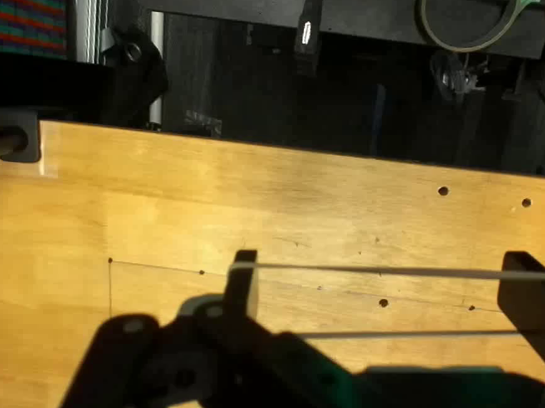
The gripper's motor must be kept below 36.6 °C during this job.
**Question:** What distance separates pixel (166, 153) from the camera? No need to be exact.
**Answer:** 473 mm.

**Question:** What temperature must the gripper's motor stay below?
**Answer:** 36.6 °C

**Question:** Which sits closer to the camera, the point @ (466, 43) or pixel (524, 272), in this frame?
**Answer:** Pixel (524, 272).

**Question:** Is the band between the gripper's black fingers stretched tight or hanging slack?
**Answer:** Stretched tight

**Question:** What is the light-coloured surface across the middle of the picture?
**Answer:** It is a wooden board or tabletop with a few small dark holes.

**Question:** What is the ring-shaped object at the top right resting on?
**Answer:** A dark surface

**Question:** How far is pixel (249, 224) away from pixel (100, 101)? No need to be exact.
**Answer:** 920 mm.

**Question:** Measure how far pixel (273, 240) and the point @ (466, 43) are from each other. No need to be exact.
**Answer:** 266 mm.

